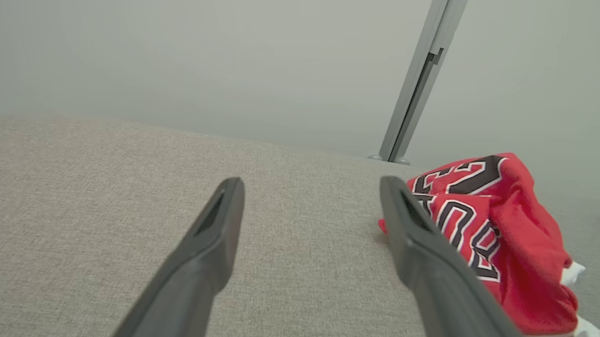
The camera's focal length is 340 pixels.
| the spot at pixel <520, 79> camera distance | 27.6 in |
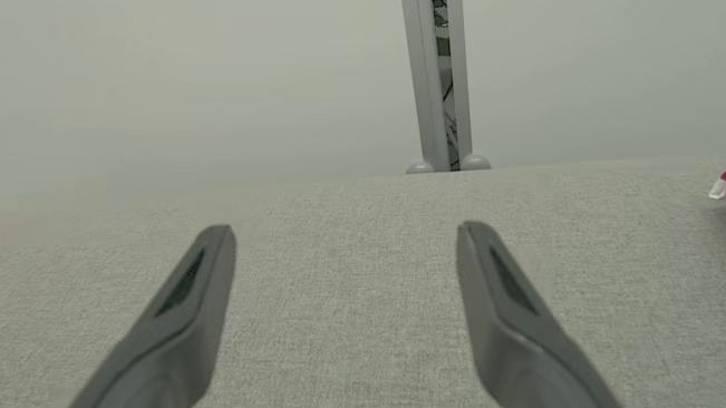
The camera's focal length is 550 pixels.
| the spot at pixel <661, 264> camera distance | 11.4 in |
